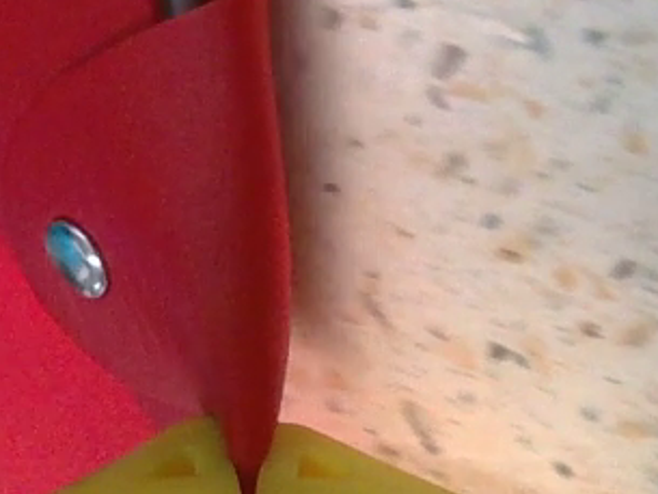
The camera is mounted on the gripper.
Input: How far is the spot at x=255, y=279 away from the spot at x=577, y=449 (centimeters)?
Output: 3.4
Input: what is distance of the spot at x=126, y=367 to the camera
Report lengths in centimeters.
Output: 10.3
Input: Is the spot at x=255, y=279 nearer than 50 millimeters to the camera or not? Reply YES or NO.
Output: NO
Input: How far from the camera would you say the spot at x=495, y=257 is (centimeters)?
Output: 8.1
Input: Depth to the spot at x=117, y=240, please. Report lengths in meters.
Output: 0.093
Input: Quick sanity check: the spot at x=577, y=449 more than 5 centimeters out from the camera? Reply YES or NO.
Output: YES
